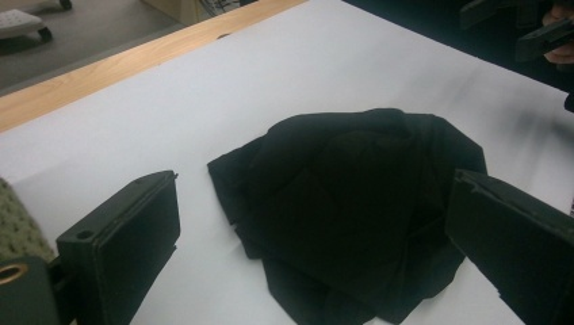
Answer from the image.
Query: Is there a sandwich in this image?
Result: No
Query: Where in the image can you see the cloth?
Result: [352, 203]
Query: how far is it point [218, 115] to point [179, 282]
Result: ~7.8in
